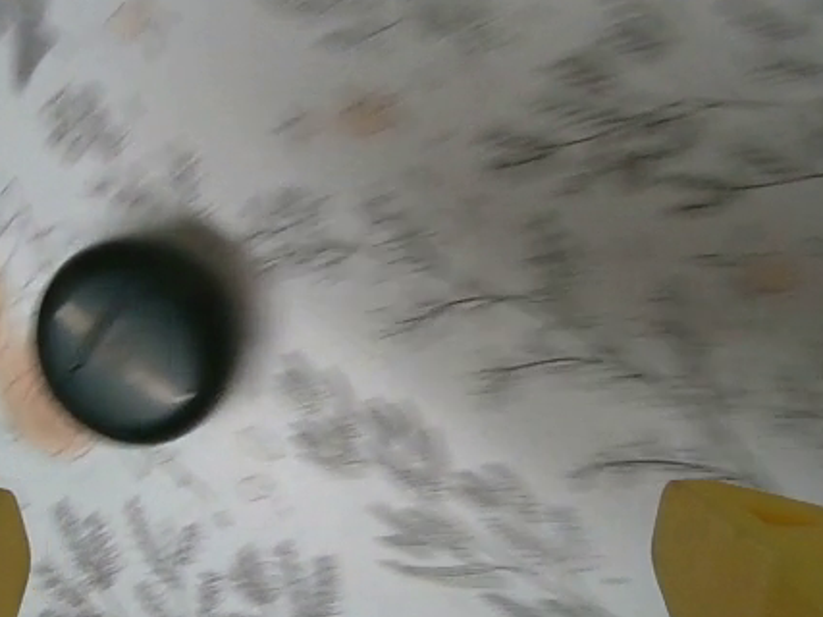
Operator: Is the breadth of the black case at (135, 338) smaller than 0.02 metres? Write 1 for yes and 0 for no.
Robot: 0
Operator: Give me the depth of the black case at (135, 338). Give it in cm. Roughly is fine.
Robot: Roughly 17 centimetres.
